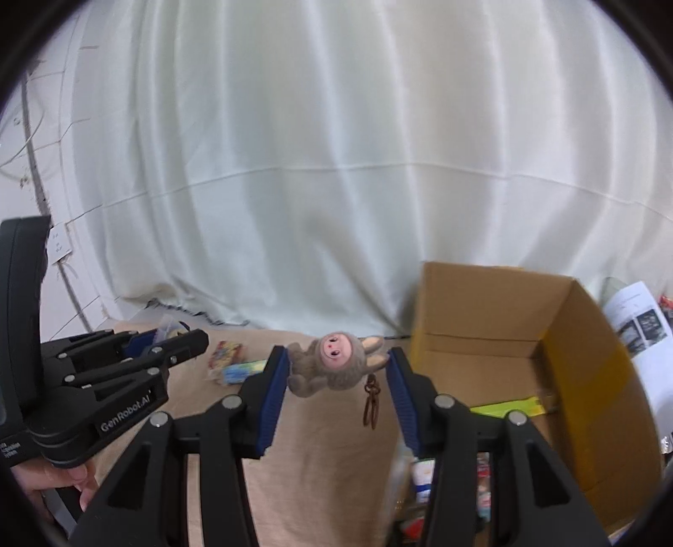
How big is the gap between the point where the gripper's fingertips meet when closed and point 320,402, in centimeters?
24.6

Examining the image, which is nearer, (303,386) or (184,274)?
(303,386)

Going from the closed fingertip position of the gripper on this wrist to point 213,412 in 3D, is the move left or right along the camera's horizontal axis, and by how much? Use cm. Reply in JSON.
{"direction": "left", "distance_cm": 4.1}

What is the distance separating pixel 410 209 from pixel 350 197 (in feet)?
0.313

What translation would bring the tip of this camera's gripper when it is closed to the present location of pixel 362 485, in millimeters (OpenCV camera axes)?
(27, 188, 97)

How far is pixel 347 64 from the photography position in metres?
0.231

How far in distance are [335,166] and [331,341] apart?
0.807 feet

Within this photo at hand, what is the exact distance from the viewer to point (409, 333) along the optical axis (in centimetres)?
43.9

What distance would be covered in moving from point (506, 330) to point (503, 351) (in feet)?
0.153

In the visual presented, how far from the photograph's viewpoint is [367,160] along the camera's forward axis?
0.960 ft

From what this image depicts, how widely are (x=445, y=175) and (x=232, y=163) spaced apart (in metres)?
0.324

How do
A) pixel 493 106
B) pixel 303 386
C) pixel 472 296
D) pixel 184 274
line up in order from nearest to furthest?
1. pixel 303 386
2. pixel 493 106
3. pixel 472 296
4. pixel 184 274

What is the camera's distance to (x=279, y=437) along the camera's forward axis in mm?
291

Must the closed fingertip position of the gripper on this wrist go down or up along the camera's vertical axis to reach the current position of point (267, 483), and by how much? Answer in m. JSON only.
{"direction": "down", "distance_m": 0.196}

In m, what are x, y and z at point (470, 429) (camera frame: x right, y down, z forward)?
(0.040, 0.043, 0.061)

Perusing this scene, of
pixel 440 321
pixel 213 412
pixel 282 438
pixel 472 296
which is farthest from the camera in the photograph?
pixel 440 321

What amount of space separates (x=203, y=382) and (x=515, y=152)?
0.594m

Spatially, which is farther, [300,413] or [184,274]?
[184,274]

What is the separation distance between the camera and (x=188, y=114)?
297mm

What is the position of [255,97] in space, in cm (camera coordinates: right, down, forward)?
(-12.2, -28.2, 29.4)

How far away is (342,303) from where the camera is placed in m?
0.479

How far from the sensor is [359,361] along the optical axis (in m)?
0.111

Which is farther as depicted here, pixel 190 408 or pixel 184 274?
pixel 184 274

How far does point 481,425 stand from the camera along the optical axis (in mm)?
66

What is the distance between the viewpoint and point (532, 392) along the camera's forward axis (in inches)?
11.08

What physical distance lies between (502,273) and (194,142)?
0.507m

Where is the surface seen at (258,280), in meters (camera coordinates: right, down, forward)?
(-0.153, -0.011, 0.484)
